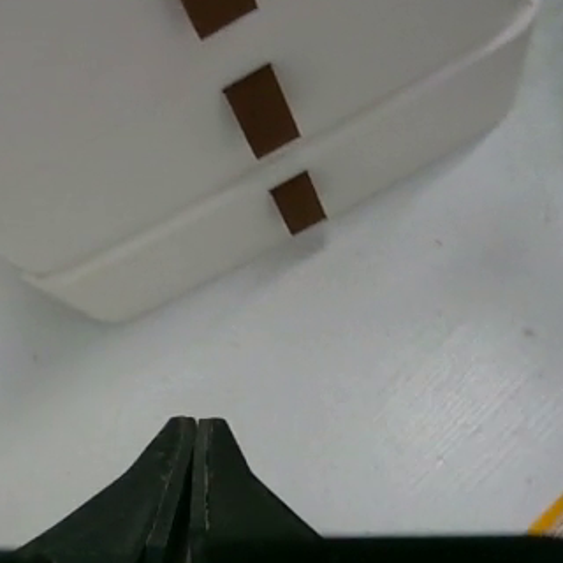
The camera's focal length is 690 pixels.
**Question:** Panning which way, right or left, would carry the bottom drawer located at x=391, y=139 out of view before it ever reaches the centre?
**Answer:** Left

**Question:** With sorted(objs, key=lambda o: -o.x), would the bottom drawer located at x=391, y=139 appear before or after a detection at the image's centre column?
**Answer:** Before

